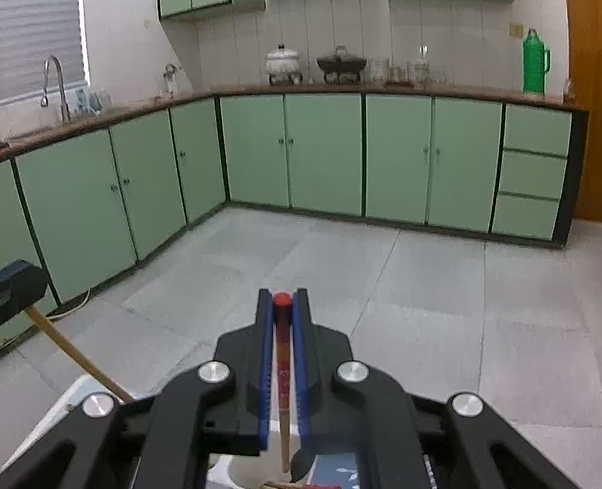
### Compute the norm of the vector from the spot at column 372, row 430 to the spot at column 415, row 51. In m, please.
Somewhere around 2.42 m.

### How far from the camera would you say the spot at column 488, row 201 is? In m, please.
Roughly 1.76 m from the viewpoint.

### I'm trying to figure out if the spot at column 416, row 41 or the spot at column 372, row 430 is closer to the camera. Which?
the spot at column 372, row 430

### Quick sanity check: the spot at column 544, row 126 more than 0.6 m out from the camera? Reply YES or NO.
YES.

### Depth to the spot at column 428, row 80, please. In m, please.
It's roughly 1.80 m from the lens.

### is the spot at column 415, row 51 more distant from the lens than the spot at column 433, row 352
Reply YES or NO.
YES.

